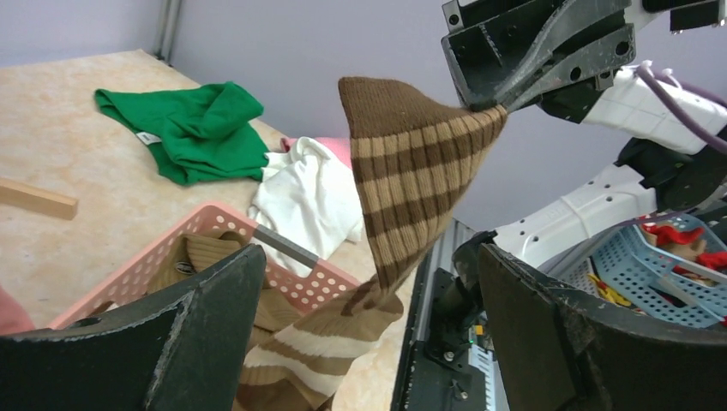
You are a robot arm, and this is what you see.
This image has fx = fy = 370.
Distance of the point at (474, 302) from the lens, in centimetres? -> Approximately 52.4 cm
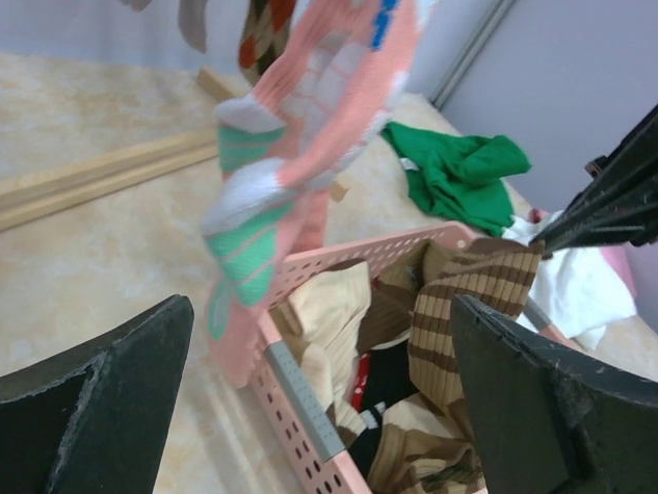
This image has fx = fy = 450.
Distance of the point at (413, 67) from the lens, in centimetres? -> Approximately 91.7 cm
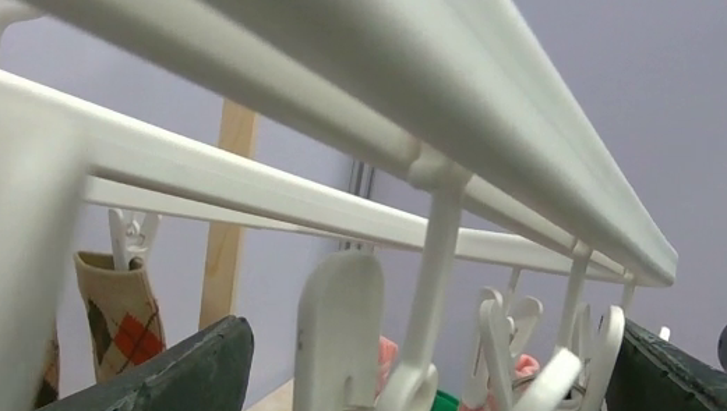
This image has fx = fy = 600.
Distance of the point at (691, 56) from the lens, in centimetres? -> Approximately 78.1 cm
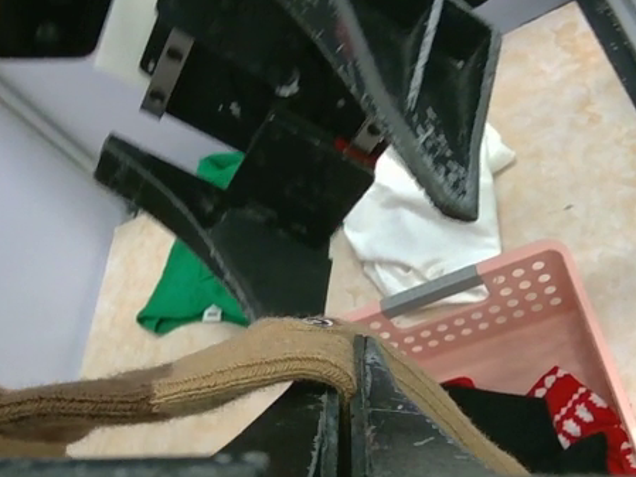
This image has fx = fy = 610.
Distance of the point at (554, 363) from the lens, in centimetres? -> Approximately 44.9 cm
